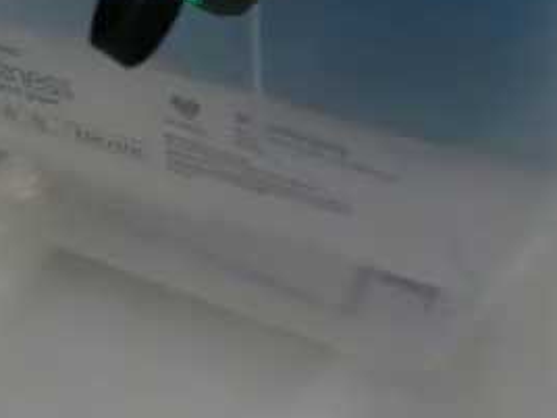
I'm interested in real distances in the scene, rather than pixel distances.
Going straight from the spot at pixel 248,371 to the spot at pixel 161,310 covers 5cm.
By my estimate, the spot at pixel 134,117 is 20cm from the camera.
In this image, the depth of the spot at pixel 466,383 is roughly 28cm.
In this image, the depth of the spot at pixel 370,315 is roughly 30cm.
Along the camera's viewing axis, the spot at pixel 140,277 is 31cm out.
